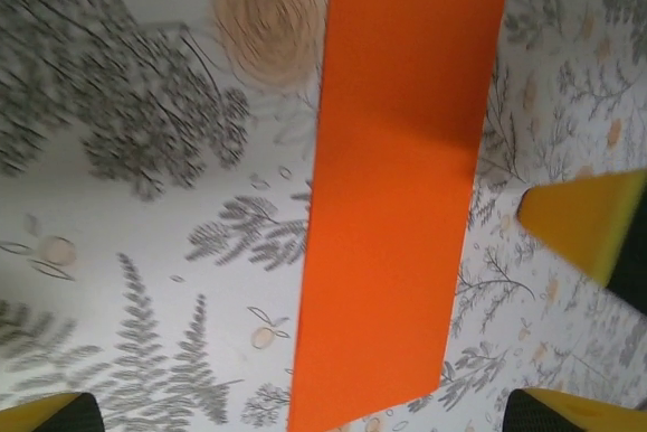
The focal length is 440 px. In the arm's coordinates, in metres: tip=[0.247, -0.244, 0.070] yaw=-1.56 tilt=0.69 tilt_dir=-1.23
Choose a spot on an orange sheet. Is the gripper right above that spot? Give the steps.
Orange sheet: pixel (409, 54)
Spot straight below the gripper: (190, 328)
Gap right in the image: about 0.096 m
Gap up in the image: about 0.089 m
Image right, in the arm's axes = (cos(yaw), sin(yaw)) = (cos(-1.56), sin(-1.56)) = (0.011, -1.000)
Image up, in the arm's axes = (-sin(yaw), cos(yaw)) = (1.000, 0.011)
Move = gap right * image right + gap up * image up = 0.096 * (0.011, -1.000) + 0.089 * (1.000, 0.011) = (0.090, -0.095) m
Goal = tip + move = (0.247, -0.244) + (0.090, -0.095) = (0.337, -0.339) m
Distance to move = sqrt(0.090^2 + (-0.095)^2) = 0.131 m
Lined up (within 0.02 m)? 0.131 >= 0.02, so no
